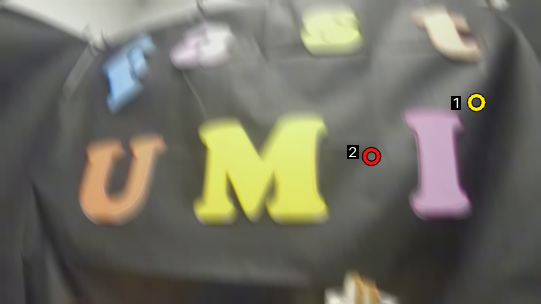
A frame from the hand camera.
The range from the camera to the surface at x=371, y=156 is 77.9 cm.
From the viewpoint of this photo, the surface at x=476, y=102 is 74.2 cm away.
